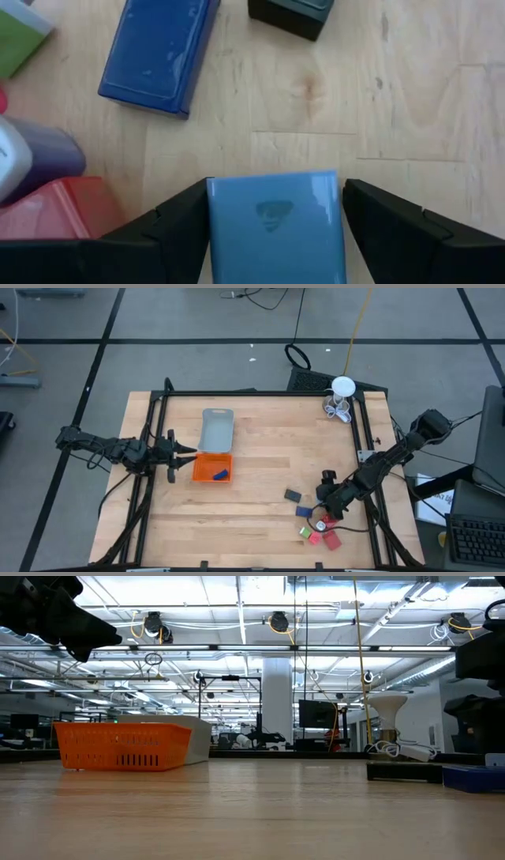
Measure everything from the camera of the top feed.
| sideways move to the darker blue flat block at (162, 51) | Left 4.7 cm. |
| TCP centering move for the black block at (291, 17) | Right 0.5 cm; up 6.8 cm. |
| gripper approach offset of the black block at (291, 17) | 2.3 cm. |
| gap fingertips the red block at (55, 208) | 8.1 cm. |
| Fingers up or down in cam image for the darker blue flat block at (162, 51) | Up. |
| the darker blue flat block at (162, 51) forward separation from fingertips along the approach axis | 1.0 cm. |
